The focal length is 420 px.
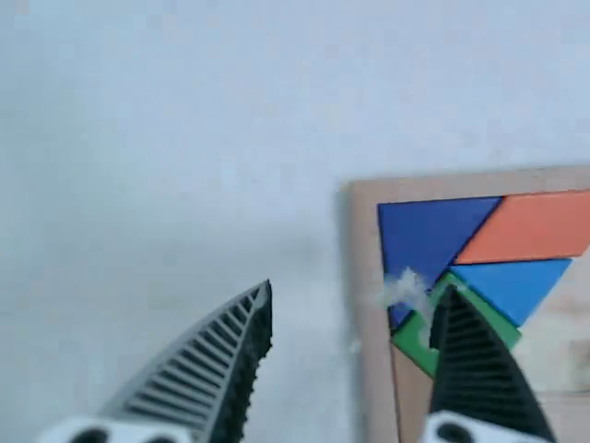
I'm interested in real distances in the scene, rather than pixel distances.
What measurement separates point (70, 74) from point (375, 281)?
162mm

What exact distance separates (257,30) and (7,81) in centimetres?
11.6

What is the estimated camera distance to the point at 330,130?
17.8 centimetres

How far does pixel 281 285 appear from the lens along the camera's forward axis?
173mm

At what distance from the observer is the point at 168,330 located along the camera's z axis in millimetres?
174

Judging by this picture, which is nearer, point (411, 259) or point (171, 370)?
point (171, 370)

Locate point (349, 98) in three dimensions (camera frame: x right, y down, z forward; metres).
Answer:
(0.023, -0.054, 0.179)

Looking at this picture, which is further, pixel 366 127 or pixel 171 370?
pixel 366 127

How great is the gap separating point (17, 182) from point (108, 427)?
0.498ft

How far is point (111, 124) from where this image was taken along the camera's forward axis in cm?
18.4

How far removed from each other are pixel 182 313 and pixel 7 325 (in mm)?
77

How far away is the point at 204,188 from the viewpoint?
0.586ft

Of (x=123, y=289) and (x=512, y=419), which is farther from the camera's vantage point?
(x=123, y=289)

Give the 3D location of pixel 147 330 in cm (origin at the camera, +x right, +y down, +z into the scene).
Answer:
(-6.2, 4.4, 17.5)

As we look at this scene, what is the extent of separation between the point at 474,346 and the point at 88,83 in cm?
18.5

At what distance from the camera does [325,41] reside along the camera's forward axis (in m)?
0.182

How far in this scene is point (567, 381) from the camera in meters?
0.165

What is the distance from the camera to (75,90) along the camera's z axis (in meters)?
0.186

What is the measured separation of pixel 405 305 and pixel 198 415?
107 mm

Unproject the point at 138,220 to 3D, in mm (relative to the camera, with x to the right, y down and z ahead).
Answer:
(-67, -2, 179)

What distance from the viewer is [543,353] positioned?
16.6 cm
